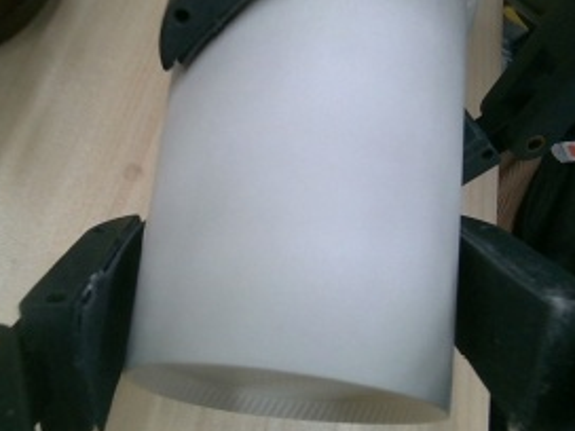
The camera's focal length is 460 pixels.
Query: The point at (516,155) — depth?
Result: 11.4 cm
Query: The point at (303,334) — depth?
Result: 5.8 cm
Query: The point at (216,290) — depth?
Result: 6.1 cm
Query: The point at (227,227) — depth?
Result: 6.3 cm
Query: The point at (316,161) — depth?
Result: 6.5 cm
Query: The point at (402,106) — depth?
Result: 7.1 cm
